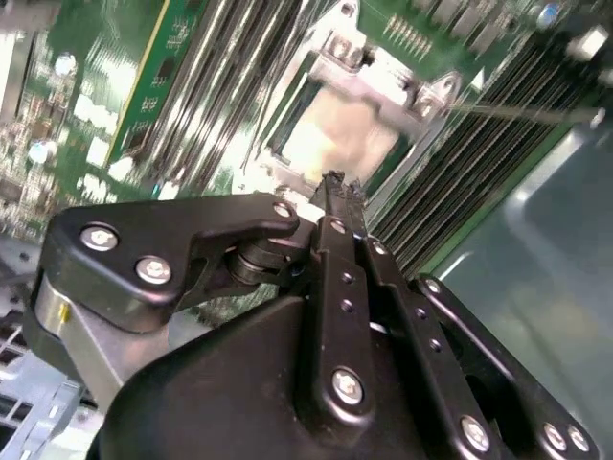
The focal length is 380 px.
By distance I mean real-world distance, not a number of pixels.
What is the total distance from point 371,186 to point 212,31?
0.100 metres

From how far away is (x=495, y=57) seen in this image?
0.163 metres

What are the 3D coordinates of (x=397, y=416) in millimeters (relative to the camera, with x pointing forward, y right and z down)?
(70, 17, 35)

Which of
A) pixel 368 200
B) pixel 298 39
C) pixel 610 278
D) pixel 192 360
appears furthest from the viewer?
pixel 368 200

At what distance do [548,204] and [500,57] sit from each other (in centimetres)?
7.0

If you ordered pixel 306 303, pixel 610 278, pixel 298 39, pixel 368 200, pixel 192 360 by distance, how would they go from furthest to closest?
pixel 368 200 → pixel 298 39 → pixel 610 278 → pixel 306 303 → pixel 192 360

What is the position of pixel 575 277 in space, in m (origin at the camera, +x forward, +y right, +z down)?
(0.147, 0.106, 0.019)

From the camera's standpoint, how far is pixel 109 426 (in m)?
0.050

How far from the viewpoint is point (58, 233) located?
0.067 metres

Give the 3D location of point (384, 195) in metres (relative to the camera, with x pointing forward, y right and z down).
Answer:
(0.195, 0.041, -0.017)

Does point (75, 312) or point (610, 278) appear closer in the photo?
point (75, 312)

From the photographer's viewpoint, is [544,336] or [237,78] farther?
[237,78]

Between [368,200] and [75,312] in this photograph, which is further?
[368,200]

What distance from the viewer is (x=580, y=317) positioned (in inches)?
5.40

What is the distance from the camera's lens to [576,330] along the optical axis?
0.136m

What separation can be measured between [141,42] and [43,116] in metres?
0.061

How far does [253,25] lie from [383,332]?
0.432ft

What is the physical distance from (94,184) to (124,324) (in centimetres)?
15.3

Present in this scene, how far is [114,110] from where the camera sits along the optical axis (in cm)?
17.5

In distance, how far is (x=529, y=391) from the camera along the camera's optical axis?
9.0 centimetres

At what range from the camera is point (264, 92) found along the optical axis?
0.169m

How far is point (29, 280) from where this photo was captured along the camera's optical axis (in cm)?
20.7

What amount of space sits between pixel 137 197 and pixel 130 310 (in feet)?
0.486
